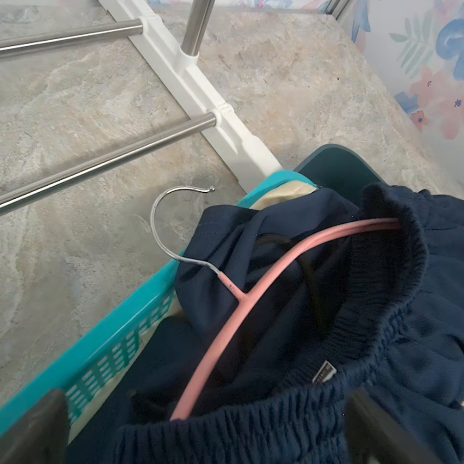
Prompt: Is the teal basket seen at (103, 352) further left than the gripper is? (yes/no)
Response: Yes.

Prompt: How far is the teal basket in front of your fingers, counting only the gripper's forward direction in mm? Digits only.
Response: 65

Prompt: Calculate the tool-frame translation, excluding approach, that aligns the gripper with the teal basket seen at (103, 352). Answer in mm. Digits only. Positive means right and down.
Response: -62, 52

